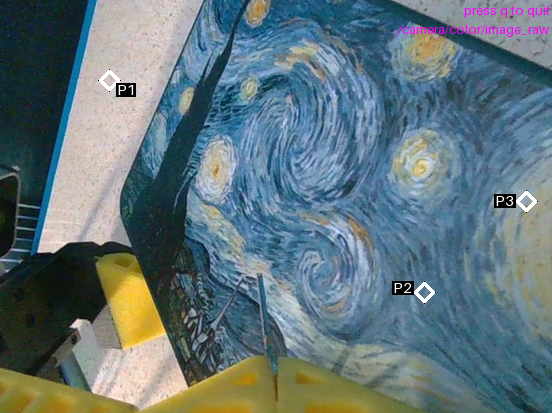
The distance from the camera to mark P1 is 45.6 centimeters.
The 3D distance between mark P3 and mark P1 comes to 46.6 centimeters.
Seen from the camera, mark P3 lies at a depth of 7.1 centimeters.
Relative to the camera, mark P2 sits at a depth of 8.2 centimeters.
